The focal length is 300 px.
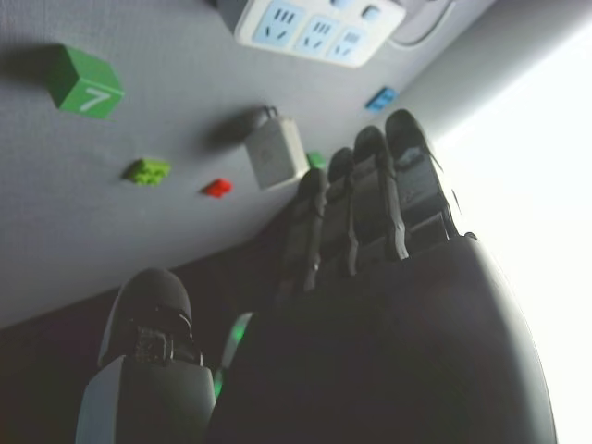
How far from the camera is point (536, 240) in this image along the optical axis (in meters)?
0.568

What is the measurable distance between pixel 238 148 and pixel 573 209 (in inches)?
22.38

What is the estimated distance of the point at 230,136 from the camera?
36.0 centimetres

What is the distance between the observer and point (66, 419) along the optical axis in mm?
498

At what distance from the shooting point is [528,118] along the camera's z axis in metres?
0.498

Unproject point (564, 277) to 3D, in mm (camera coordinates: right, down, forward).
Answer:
(477, 89, 562)

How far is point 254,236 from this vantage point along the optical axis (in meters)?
0.868

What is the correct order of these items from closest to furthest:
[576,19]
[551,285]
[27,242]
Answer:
[27,242]
[576,19]
[551,285]

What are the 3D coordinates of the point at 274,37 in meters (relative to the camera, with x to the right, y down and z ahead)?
(-0.028, -0.141, 0.219)

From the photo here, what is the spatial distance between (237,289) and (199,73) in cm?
60.2

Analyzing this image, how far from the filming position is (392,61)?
0.402m

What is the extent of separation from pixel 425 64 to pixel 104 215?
1.654 feet

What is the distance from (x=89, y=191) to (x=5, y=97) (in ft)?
0.459

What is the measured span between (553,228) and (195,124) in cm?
61.7

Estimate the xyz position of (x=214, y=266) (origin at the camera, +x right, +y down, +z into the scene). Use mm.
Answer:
(-258, 95, 781)

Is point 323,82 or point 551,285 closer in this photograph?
point 323,82

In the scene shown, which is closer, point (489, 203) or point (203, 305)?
point (489, 203)

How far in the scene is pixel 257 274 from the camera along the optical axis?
0.821 meters

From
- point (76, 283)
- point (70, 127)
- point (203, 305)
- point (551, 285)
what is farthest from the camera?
point (203, 305)

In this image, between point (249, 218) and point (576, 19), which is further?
point (249, 218)

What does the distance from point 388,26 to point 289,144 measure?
0.147 metres

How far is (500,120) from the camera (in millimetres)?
524

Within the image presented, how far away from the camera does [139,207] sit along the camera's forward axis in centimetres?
39.4
